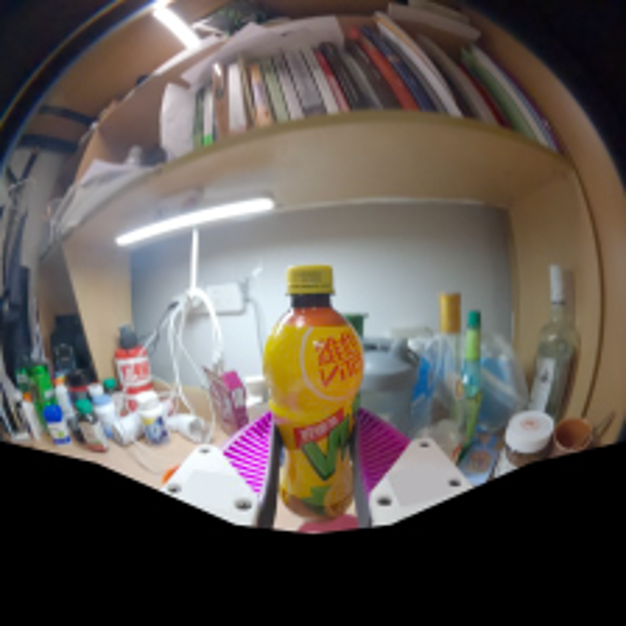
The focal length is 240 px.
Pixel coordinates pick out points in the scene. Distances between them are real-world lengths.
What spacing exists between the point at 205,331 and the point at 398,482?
66.6cm

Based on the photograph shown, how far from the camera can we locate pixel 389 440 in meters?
0.097

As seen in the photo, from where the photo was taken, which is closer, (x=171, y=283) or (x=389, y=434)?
(x=389, y=434)

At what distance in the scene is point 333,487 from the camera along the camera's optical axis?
0.107m

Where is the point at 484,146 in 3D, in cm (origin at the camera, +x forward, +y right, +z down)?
(18.3, 20.8, -20.1)

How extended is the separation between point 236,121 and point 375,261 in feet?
1.356

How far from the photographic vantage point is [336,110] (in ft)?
0.728

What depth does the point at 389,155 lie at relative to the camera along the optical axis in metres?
0.249

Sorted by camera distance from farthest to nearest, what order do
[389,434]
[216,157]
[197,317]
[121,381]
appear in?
[197,317] > [121,381] > [216,157] > [389,434]

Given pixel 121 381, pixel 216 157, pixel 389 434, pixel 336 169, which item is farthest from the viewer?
pixel 121 381

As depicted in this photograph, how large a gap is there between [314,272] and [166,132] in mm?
379

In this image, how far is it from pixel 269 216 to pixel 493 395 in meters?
0.622

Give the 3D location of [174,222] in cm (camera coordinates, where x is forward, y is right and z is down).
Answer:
(31.5, -21.7, -13.9)

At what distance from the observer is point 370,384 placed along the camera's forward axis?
0.269 metres

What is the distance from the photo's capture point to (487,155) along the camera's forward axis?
0.655ft

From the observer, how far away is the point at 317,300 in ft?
0.345

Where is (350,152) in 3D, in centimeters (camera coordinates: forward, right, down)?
(24.7, 4.4, -19.2)

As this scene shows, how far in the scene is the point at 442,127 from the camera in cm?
17.0

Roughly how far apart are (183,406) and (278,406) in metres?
0.599

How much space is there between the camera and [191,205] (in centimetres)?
28.8

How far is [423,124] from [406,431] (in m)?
0.369

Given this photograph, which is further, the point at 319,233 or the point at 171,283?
the point at 171,283

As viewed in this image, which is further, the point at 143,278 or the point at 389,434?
the point at 143,278
